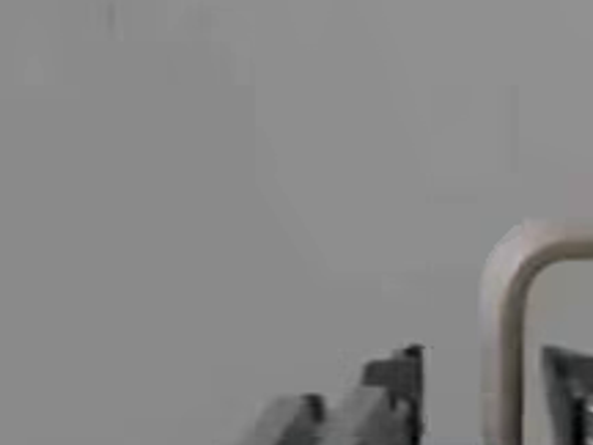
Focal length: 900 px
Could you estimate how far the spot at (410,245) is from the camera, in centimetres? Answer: 49.4
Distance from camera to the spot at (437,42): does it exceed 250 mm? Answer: yes
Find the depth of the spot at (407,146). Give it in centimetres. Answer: 48.6
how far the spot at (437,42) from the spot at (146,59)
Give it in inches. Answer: 6.2
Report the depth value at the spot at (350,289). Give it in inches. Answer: 19.8
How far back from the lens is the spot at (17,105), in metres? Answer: 0.513
